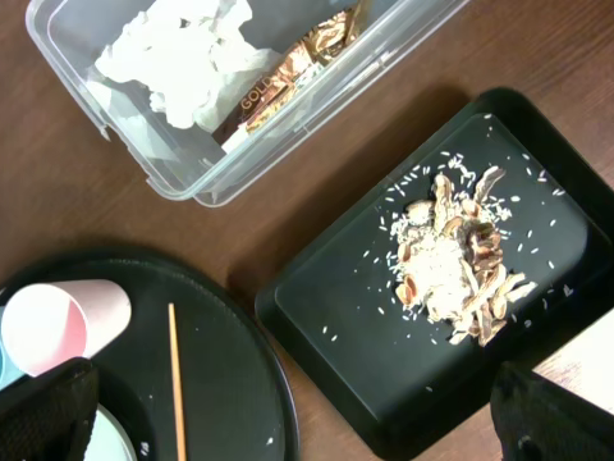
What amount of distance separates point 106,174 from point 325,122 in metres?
0.219

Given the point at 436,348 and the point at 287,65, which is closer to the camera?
the point at 287,65

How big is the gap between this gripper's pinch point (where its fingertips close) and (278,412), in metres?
0.320

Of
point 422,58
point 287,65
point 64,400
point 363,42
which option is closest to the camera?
point 64,400

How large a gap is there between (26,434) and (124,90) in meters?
0.343

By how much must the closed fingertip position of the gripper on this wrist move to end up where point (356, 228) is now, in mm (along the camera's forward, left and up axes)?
(276, -47, 36)

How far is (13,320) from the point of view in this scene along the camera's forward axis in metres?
0.324

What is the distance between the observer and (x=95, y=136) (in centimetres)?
40.0

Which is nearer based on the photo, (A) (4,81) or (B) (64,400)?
(B) (64,400)

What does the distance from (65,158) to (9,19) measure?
0.154 metres

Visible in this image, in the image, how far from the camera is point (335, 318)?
1.235 feet

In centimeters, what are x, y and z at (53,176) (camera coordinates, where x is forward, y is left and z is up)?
(40.7, 25.6, 5.5)

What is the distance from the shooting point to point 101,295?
35.8 centimetres

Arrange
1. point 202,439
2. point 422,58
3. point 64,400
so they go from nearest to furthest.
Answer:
point 64,400 → point 422,58 → point 202,439

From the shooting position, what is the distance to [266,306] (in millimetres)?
371

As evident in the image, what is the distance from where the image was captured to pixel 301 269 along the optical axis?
37.8 centimetres

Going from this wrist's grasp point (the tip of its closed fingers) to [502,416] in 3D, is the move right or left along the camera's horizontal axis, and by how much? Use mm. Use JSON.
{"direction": "right", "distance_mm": 47}

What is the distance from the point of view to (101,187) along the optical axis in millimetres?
401

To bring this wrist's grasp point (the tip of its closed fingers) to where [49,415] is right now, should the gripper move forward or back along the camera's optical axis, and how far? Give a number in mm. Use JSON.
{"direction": "back", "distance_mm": 19}

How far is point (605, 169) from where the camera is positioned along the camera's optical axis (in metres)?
0.349

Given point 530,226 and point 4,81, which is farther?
point 4,81

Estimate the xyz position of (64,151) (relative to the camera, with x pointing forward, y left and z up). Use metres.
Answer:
(0.404, 0.243, 0.079)

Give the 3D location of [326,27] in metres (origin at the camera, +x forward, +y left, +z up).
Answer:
(0.336, -0.016, 0.165)

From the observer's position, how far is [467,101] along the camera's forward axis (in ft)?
1.178

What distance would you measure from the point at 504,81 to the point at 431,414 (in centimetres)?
29.1

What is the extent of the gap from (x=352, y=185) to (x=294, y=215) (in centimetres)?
5.9

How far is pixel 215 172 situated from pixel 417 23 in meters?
0.218
